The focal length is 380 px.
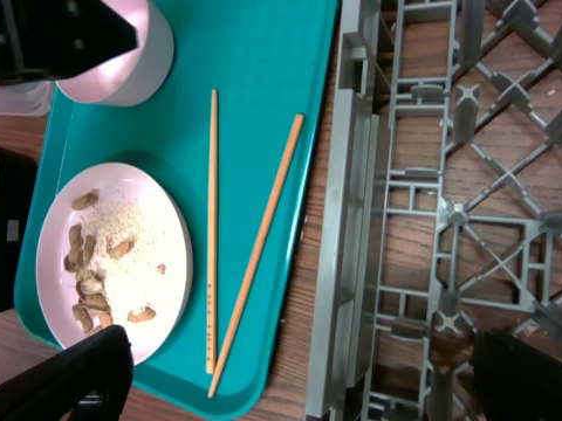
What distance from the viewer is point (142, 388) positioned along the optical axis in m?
0.332

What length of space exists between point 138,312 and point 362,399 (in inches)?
8.13

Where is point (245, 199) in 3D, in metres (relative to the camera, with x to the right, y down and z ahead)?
(-0.029, -0.009, 0.319)

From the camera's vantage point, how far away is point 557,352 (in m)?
0.219

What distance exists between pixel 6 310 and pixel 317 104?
398 millimetres

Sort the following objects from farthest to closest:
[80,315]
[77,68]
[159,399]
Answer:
[80,315] > [159,399] > [77,68]

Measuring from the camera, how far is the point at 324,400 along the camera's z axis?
181mm

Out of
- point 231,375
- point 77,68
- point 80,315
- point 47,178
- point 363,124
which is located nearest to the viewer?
point 363,124

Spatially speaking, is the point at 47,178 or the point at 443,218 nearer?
the point at 443,218

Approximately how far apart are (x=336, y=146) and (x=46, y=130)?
0.392 meters

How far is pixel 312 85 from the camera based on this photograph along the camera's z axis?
29.8 cm

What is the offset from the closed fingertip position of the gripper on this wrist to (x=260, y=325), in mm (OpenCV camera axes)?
(-21, 57, 209)

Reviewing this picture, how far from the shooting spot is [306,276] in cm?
29.5

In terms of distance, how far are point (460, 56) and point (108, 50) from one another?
0.229 m

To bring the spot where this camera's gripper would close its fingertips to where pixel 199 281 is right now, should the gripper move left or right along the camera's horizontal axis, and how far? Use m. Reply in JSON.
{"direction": "left", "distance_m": 0.075}

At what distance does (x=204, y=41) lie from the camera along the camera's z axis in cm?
35.0

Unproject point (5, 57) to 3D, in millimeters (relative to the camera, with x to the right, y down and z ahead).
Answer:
(-145, -80, 206)

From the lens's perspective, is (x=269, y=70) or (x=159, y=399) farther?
(x=159, y=399)

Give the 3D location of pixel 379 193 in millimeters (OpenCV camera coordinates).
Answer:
(63, -11, 236)

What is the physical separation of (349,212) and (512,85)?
0.391 ft

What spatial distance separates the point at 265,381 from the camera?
0.283 metres

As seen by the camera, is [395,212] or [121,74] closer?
[395,212]

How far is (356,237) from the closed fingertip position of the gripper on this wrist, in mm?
127

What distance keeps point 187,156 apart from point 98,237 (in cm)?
11.7

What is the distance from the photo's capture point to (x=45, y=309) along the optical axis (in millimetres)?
383

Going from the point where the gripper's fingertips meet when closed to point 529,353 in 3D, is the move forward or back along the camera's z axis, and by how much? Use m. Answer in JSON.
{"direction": "back", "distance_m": 0.021}

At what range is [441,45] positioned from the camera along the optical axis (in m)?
0.260
